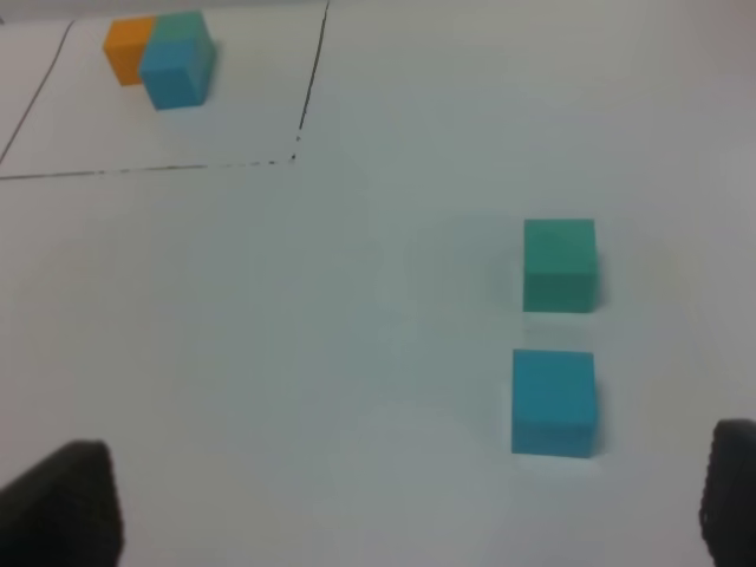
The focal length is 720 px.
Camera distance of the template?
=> 23.2 inches.
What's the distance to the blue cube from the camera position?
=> 14.2 inches.
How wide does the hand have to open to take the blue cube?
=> 1.6 inches.
